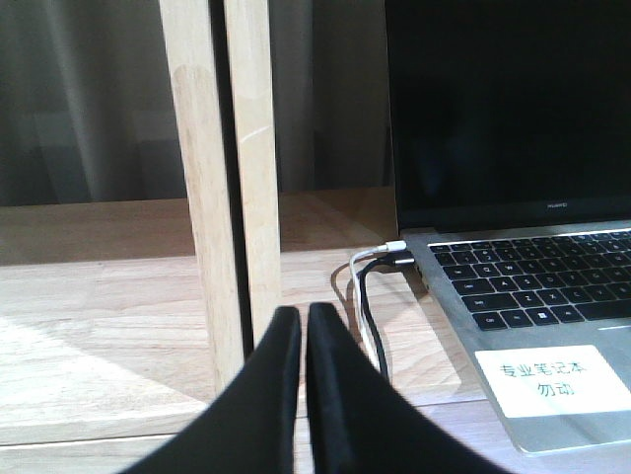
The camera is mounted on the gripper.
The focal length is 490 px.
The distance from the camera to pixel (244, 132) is 218 millimeters.
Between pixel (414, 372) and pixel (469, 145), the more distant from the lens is pixel (469, 145).
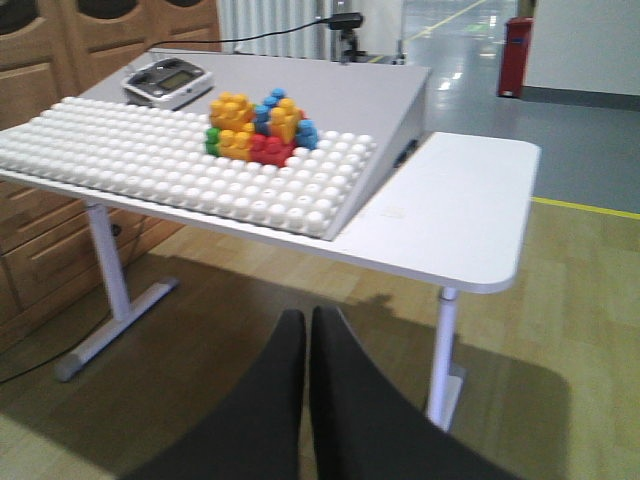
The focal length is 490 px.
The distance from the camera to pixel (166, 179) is 828 millimeters.
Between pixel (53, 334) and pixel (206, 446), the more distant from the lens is pixel (53, 334).
